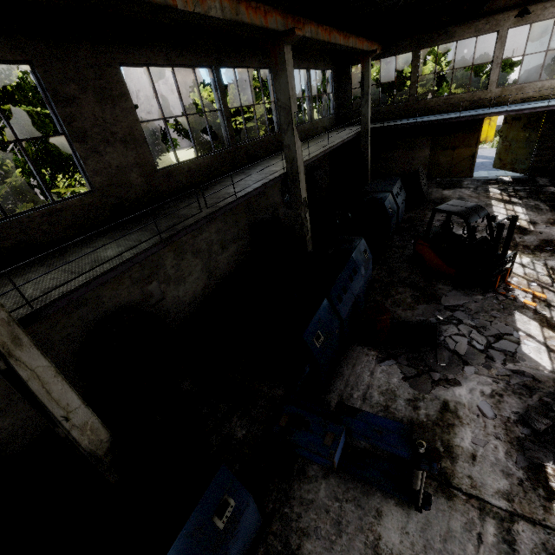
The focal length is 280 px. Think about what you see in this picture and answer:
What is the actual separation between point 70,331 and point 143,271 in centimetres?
239

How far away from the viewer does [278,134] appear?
13781mm

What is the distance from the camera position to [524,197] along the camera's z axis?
14.6 meters

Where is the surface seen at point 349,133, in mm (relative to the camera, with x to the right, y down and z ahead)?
(3958, -7940, 15352)

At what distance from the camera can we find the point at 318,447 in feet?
13.5

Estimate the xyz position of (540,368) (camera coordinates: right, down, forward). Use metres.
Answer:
(6.06, 2.11, 6.39)

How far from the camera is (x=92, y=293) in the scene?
7195 mm

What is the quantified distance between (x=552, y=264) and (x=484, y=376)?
624 centimetres

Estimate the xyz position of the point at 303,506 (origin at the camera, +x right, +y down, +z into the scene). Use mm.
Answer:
(469, 4053, 4922)

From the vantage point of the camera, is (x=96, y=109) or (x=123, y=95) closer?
(x=96, y=109)

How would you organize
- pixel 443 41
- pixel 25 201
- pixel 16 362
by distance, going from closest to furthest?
1. pixel 16 362
2. pixel 25 201
3. pixel 443 41

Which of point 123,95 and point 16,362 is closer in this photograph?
point 16,362

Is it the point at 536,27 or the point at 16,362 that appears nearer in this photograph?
the point at 16,362

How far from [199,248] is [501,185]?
1806cm

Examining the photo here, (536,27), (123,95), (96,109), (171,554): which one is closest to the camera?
(171,554)

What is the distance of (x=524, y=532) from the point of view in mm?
4219

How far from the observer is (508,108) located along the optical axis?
47.6ft

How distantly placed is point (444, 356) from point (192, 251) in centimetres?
834

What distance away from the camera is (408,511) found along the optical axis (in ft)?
15.2

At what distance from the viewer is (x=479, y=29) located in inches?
585

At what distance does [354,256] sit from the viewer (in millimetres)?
8805

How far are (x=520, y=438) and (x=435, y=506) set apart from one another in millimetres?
2213

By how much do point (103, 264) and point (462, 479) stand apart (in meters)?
7.55
